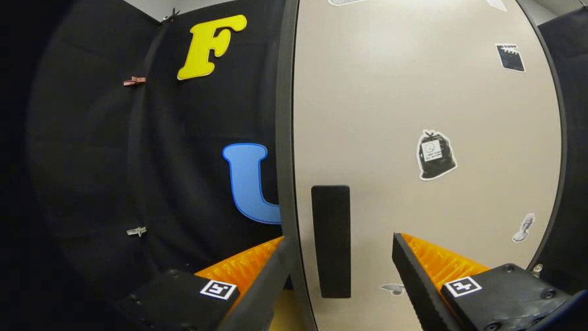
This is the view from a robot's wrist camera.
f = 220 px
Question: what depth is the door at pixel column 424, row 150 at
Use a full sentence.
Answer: The z-distance from the camera to the door at pixel column 424, row 150 is 17cm.

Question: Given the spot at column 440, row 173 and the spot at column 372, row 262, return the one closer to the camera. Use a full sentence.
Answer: Of the spot at column 440, row 173 and the spot at column 372, row 262, nearest the camera position is the spot at column 440, row 173.

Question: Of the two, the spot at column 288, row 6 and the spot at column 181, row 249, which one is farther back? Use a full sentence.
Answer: In this photo, of the spot at column 288, row 6 and the spot at column 181, row 249, the more distant one is the spot at column 181, row 249.

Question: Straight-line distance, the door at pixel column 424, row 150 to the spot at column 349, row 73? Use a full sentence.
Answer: The Euclidean distance from the door at pixel column 424, row 150 to the spot at column 349, row 73 measures 11cm.

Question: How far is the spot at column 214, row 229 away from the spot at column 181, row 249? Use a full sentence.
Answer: Going straight from the spot at column 214, row 229 to the spot at column 181, row 249 covers 23cm.

